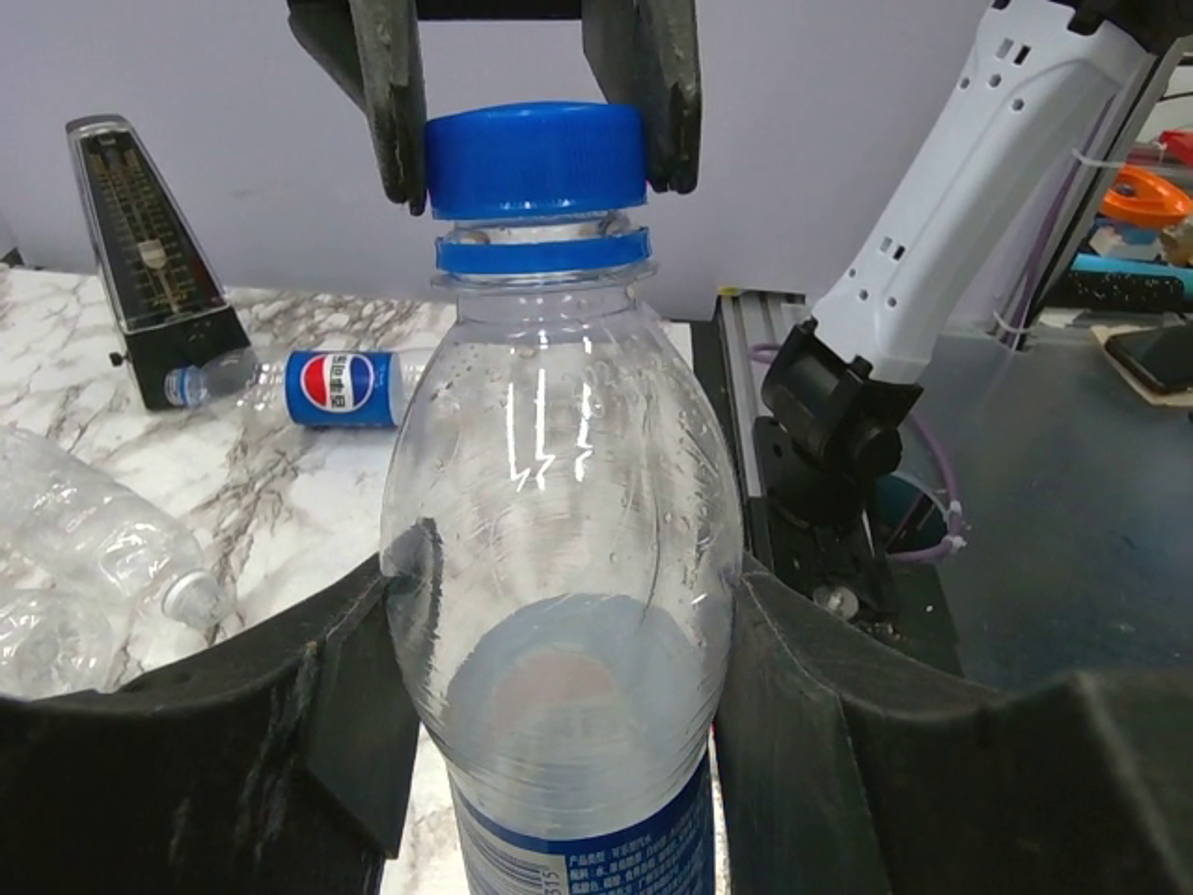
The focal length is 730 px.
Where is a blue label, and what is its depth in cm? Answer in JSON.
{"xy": [660, 856], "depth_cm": 11.4}
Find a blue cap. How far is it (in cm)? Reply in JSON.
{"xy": [532, 159], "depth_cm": 8.6}
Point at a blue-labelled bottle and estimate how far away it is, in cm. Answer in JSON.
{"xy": [562, 517], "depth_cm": 9.5}
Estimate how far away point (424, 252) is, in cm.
74.1
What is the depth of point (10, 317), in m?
0.661
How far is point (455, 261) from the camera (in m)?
0.094
